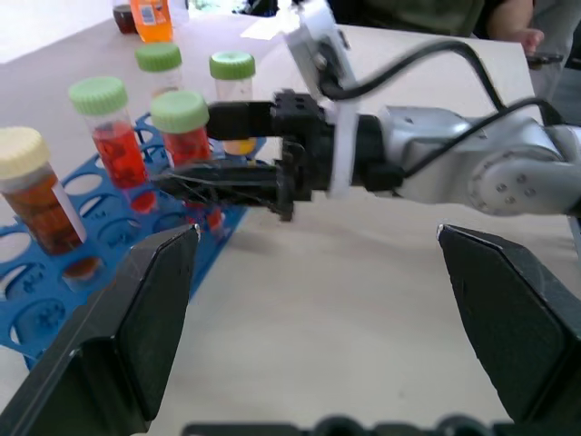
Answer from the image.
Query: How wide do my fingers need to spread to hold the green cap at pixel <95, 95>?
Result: about 33 mm
